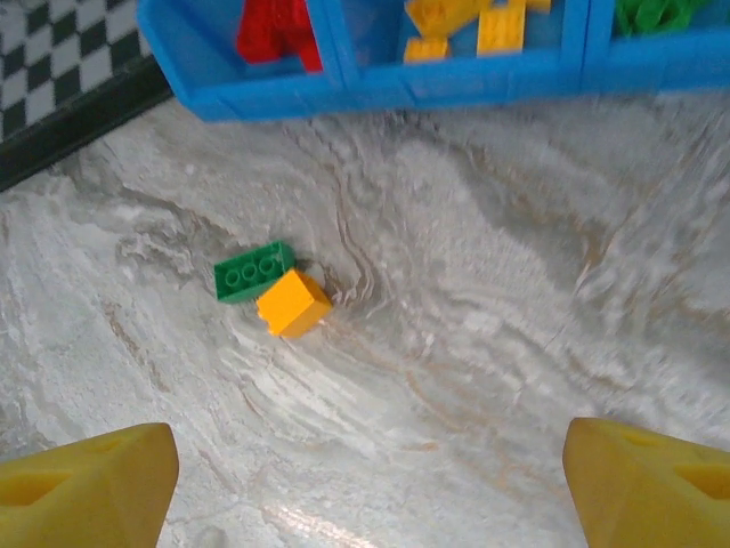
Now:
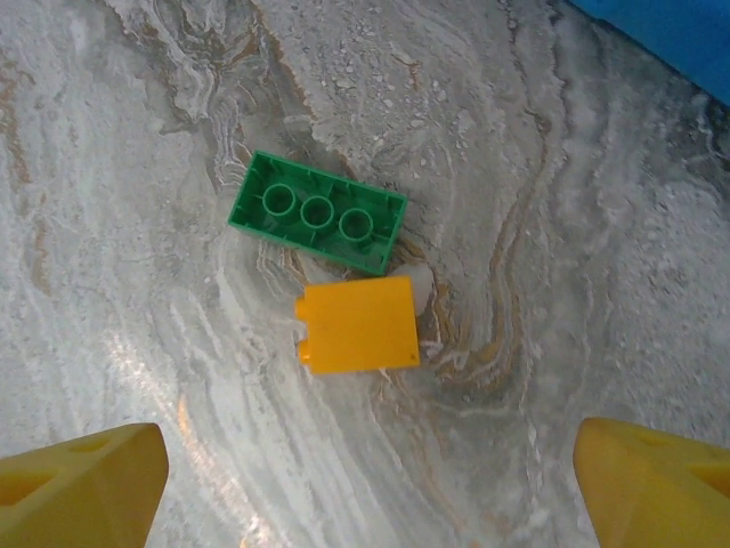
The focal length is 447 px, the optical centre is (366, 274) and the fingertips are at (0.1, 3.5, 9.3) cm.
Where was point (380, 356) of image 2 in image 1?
[298, 308]
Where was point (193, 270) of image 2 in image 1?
[221, 336]
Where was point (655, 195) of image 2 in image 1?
[395, 161]
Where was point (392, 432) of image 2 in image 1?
[342, 346]
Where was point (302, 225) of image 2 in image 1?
[246, 280]
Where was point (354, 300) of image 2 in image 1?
[276, 292]
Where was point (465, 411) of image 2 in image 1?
[368, 314]
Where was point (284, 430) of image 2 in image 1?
[296, 380]
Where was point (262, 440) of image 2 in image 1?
[289, 391]
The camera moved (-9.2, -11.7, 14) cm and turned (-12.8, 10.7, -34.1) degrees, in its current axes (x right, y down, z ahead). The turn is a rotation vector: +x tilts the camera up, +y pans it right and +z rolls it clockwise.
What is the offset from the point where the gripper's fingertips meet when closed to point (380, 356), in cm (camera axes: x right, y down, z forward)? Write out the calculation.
Match in image 1: (298, 308)
Lens distortion: small
With the camera's turn undone = (298, 308) rotated by (12.8, -10.7, 34.1) degrees = (234, 140)
Parallax in y = 140 - 356 = -216 px
Pixels from centre = 140 - 274 = -134 px
Depth = (focal length * move down - pixels from centre * move ahead) / parallax = (447 * (-11.7) - (-134) * 14) / (-216) = (-5229.9 - (-1876)) / (-216) = -3353.9 / (-216) = 15.5 cm
Right of the camera = (x - centre x) * depth / focal length = (380 - 366) * 15.5 / 447 = 0.5 cm
Down from the camera = (y - centre y) * depth / focal length = (356 - 274) * 15.5 / 447 = 2.8 cm
Offset = (right, down, depth) - fingertips = (0.5, 2.8, 15.5) - (0.1, 3.5, 9.3) = (0.4, -0.7, 6.2) cm
Between the fingers? no
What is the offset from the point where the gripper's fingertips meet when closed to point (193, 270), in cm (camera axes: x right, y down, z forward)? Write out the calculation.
Match in image 1: (221, 336)
Lens distortion: small
With the camera's turn undone = (221, 336) rotated by (12.8, -10.7, 34.1) degrees = (142, 115)
Parallax in y = 115 - 270 = -155 px
Pixels from centre = 115 - 274 = -159 px
Depth = (focal length * move down - pixels from centre * move ahead) / parallax = (447 * (-11.7) - (-159) * 14) / (-155) = (-5229.9 - (-2226)) / (-155) = -3003.9 / (-155) = 19.4 cm
Right of the camera = (x - centre x) * depth / focal length = (193 - 366) * 19.4 / 447 = -7.5 cm
Down from the camera = (y - centre y) * depth / focal length = (270 - 274) * 19.4 / 447 = -0.2 cm
Offset = (right, down, depth) - fingertips = (-7.5, -0.2, 19.4) - (0.1, 3.5, 9.3) = (-7.6, -3.7, 10.1) cm
Between the fingers? no
